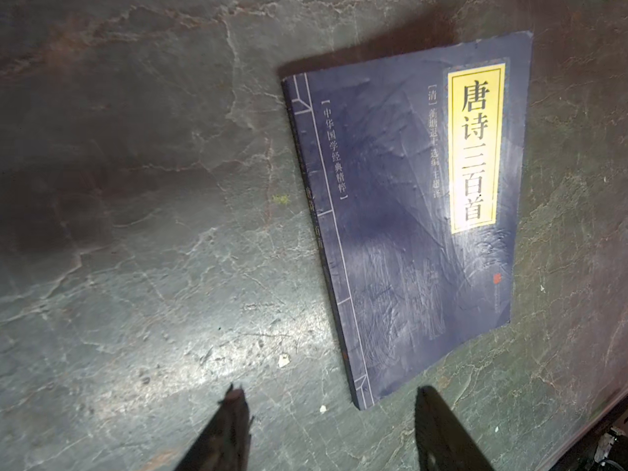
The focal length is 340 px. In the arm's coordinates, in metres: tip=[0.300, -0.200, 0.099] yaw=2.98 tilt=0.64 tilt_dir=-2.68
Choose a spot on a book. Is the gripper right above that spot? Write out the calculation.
Book: at (408, 126)
Spot straight below the gripper: (242, 302)
Offset right in the image ≈ 0.089 m
Offset up in the image ≈ 0.084 m
Image right, in the arm's axes = (cos(yaw), sin(yaw)) = (cos(2.98), sin(2.98)) = (-0.987, 0.161)
Image up, in the arm's axes = (-sin(yaw), cos(yaw)) = (-0.161, -0.987)
Move = offset right × image right + offset up × image up = 0.089 × (-0.987, 0.161) + 0.084 × (-0.161, -0.987) = (-0.101, -0.069) m
Target = tip + move = (0.300, -0.200) + (-0.101, -0.069) = (0.199, -0.269) m
Length of the move = √((-0.101)² + (-0.069)²) = 0.122 m
Lined up (within 0.02 m)? 0.122 ≥ 0.02, so no
